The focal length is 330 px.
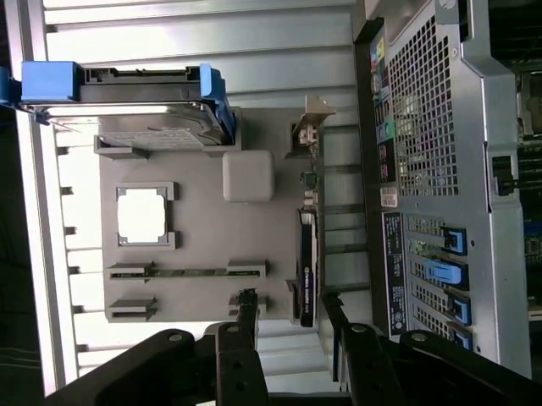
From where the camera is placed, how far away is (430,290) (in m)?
0.276

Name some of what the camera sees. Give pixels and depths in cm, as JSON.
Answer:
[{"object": "gpu", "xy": [306, 271], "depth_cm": 25.5}, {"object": "flat grey plastic parts tray", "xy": [204, 220], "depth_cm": 32.6}, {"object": "square silver processor chip", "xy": [142, 214], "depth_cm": 30.9}, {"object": "narrow green memory stick", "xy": [190, 272], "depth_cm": 31.3}, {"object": "white label", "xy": [158, 139], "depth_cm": 25.3}]

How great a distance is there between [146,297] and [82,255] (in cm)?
8.0

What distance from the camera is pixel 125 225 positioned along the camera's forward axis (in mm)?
309

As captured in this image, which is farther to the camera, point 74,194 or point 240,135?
point 74,194

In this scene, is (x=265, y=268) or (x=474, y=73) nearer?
(x=474, y=73)

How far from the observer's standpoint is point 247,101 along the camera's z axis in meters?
0.330

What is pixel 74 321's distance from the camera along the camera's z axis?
1.103 feet

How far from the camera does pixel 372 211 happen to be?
0.319m

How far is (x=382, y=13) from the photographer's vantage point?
0.865ft

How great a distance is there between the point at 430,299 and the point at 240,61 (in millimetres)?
281

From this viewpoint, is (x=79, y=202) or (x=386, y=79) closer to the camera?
(x=386, y=79)

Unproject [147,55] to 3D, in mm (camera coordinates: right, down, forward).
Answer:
(-122, -151, 329)

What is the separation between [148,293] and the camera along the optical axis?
0.326m

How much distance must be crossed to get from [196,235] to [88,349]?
164mm

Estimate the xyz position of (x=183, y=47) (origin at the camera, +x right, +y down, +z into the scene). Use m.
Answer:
(-0.086, -0.158, 0.329)

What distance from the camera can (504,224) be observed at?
16.5 centimetres

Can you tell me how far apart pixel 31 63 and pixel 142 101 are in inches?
2.26
